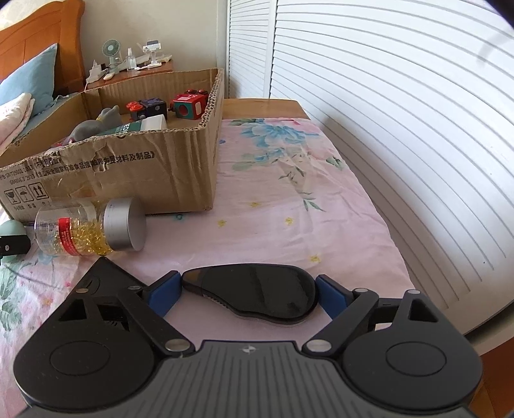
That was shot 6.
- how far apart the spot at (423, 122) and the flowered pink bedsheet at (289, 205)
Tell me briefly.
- Approximately 22.0 centimetres.
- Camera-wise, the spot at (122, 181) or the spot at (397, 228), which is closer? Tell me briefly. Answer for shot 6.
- Looks like the spot at (122, 181).
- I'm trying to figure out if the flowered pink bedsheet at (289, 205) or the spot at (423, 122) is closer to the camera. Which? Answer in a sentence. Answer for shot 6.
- The closer one is the flowered pink bedsheet at (289, 205).
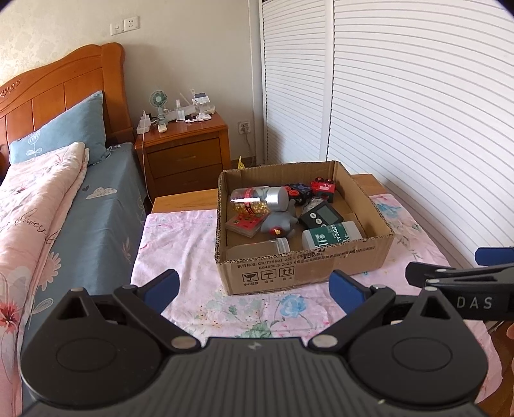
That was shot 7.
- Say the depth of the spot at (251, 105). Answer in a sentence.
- It's roughly 154.1 centimetres from the lens.
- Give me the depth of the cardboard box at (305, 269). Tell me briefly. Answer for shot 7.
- 28.3 centimetres, roughly.
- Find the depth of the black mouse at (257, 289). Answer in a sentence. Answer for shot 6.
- Its depth is about 11.8 centimetres.
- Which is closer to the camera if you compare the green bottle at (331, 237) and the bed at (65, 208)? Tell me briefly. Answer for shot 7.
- Should be the green bottle.
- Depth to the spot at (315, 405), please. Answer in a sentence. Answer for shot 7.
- I'd estimate 3.5 centimetres.
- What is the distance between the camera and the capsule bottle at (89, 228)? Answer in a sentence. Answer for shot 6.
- That's 14.1 centimetres.
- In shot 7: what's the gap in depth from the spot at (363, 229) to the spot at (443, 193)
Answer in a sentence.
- It's 8.9 centimetres deeper.
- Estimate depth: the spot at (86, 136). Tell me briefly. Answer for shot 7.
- Close to 88.1 centimetres.
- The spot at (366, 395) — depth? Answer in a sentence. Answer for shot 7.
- I'd estimate 3.5 centimetres.
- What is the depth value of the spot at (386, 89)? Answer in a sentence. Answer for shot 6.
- It's 26.0 centimetres away.
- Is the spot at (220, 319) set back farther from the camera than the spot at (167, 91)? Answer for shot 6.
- Nope
